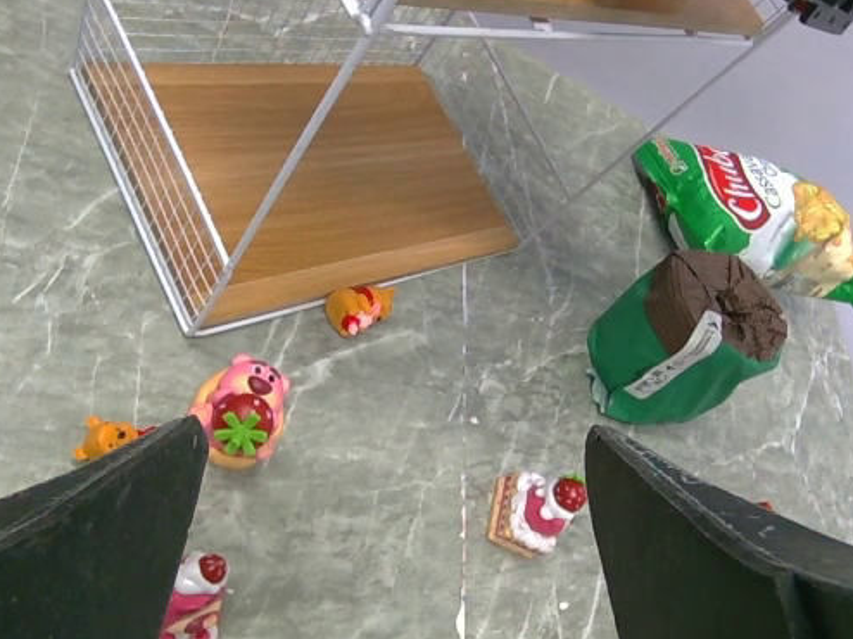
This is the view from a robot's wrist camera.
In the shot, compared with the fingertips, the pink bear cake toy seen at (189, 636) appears lower.
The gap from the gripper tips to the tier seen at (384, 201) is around 38.9 cm.
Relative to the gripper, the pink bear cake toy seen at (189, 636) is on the left.
